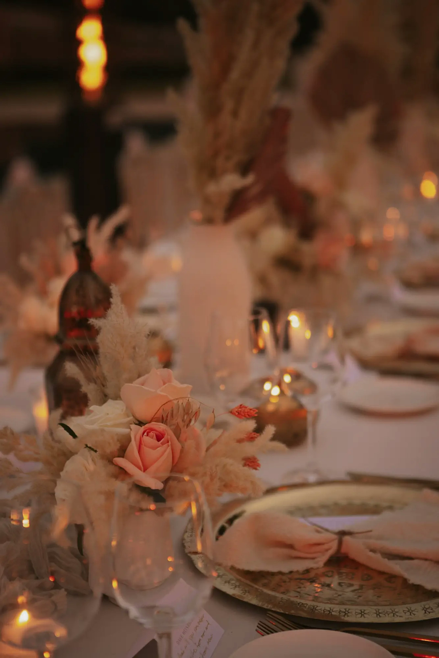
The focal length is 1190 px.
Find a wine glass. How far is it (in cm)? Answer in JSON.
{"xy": [310, 374], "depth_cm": 144.9}
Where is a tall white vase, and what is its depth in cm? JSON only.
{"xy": [208, 294], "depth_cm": 165.5}
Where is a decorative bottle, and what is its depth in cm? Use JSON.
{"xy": [77, 334], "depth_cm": 139.3}
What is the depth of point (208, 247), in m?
1.663
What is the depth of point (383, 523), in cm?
121.2
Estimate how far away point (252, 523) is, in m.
1.203
